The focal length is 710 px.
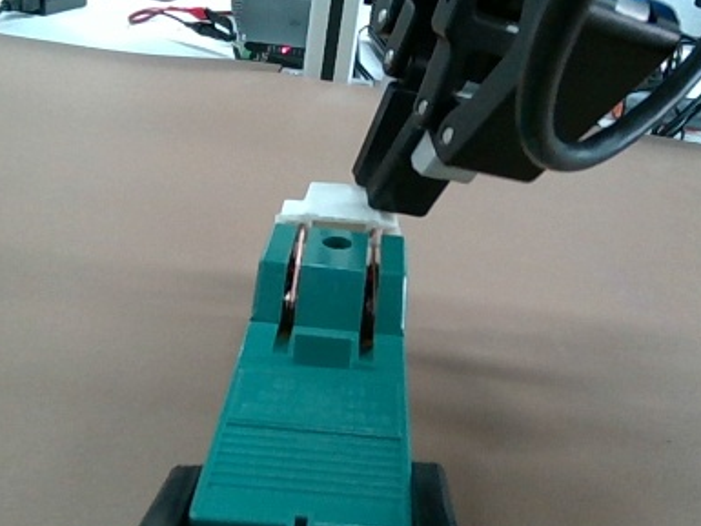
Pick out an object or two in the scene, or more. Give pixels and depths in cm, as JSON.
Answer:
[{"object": "white handle", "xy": [341, 201], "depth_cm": 22.8}]

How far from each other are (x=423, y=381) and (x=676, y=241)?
0.726 feet

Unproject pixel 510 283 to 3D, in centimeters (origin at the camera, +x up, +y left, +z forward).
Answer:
(-0.8, -6.8, 30.2)

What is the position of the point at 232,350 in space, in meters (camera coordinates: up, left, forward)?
(-0.028, 0.038, 0.227)

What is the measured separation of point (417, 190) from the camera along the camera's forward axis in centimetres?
21.2

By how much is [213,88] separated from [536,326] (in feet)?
1.108

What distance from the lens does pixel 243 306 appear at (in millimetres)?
252

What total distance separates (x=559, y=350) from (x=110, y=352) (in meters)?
0.155

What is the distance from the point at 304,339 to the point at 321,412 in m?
0.021

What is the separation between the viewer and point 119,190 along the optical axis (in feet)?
1.074

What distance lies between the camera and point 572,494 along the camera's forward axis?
19.2cm

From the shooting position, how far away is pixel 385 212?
0.221m

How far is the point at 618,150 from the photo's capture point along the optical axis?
0.547 feet

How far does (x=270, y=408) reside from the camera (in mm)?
154

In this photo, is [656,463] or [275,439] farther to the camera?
[656,463]

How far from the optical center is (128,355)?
216mm

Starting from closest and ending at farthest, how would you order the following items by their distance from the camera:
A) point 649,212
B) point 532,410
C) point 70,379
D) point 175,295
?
point 70,379
point 532,410
point 175,295
point 649,212

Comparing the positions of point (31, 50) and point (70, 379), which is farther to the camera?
point (31, 50)
